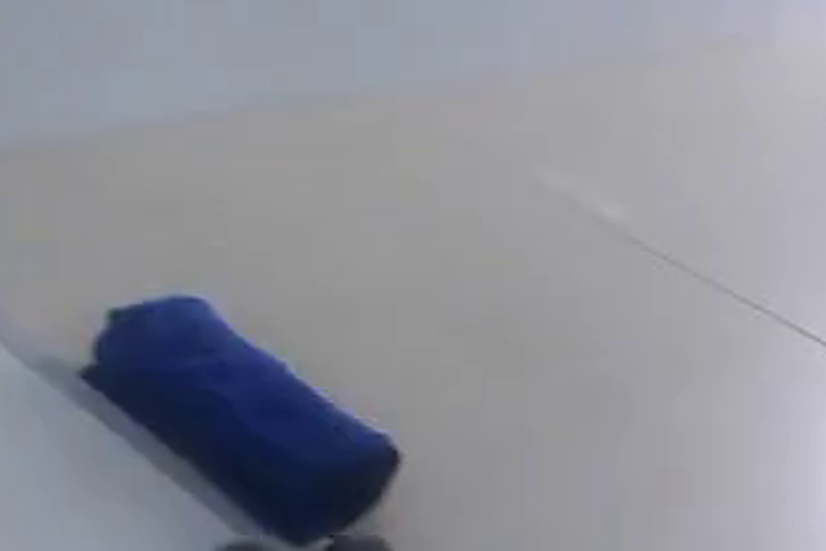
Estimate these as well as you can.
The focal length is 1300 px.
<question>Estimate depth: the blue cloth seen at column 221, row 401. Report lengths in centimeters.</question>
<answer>58.5 cm</answer>
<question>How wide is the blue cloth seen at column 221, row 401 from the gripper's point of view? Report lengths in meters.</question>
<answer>0.062 m</answer>
